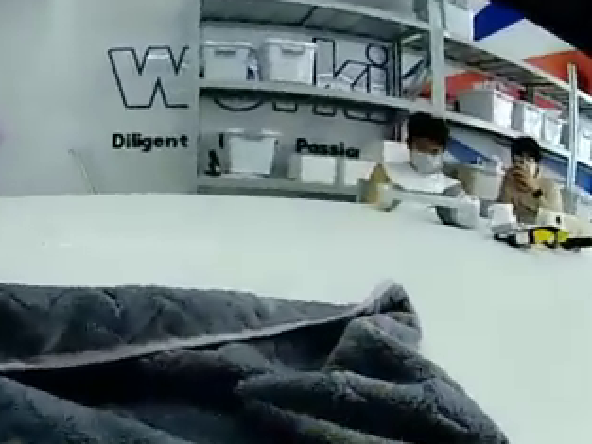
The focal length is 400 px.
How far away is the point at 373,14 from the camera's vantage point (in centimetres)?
227.5

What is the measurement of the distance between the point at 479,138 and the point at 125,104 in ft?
8.95

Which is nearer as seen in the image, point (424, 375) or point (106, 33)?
point (424, 375)

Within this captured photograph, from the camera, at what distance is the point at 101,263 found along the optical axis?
1.462ft

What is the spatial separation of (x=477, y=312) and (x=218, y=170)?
6.861 feet

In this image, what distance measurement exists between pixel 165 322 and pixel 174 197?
0.85 meters

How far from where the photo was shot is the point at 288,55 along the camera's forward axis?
2.06 m

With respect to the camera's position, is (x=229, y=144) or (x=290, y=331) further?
(x=229, y=144)

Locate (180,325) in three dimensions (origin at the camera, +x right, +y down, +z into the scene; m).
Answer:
(-0.064, 0.059, 0.212)

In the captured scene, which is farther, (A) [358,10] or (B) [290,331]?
(A) [358,10]

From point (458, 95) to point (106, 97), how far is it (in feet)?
8.55

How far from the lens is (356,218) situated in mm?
934

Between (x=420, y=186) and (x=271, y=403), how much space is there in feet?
5.19

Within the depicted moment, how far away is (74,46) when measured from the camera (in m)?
2.30

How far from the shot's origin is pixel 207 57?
209.8 centimetres

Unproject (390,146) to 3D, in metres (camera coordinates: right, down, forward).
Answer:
(0.609, -0.473, 2.446)

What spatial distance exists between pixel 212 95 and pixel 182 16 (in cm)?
64.0

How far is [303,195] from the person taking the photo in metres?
2.52

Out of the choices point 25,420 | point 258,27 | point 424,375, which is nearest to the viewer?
point 25,420

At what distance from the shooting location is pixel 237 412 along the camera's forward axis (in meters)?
0.19

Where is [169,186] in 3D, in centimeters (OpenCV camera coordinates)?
(-86.8, -25.9, 267.8)

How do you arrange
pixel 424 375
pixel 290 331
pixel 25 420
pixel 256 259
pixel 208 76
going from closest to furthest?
1. pixel 25 420
2. pixel 424 375
3. pixel 290 331
4. pixel 256 259
5. pixel 208 76

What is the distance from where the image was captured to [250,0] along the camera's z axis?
212.4cm
